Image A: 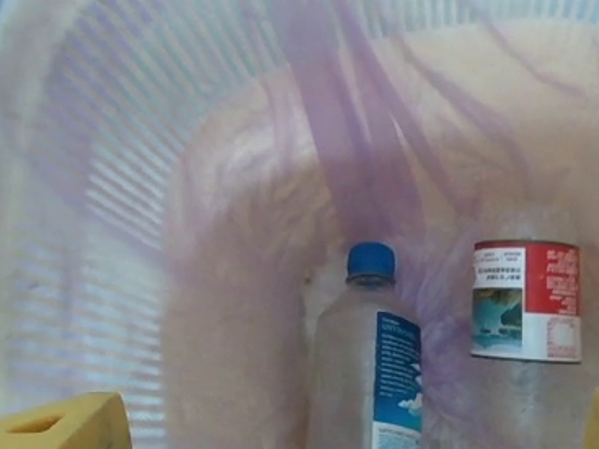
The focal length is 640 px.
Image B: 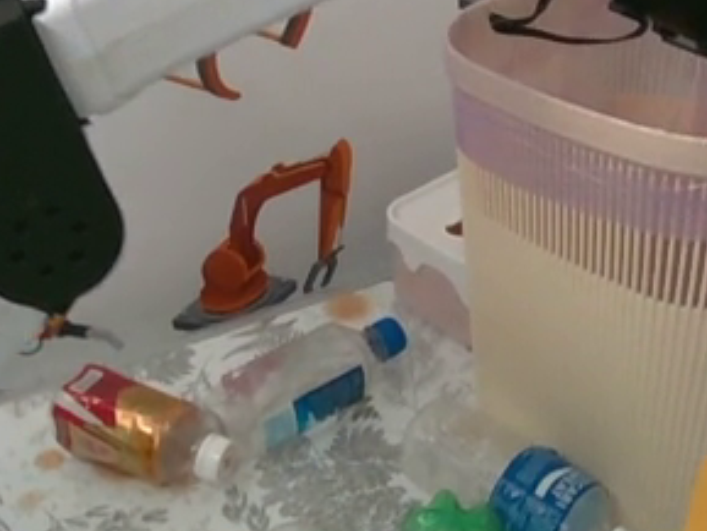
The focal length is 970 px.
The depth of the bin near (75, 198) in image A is 20 centimetres.
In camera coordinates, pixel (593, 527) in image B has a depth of 60 centimetres.
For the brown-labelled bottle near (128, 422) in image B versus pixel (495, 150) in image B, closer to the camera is pixel (495, 150) in image B.
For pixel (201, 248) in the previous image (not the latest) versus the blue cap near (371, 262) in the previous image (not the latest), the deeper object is the blue cap near (371, 262) in the previous image (not the latest).
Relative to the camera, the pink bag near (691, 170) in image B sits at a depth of 46 centimetres.
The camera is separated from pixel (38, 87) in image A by 19 centimetres.
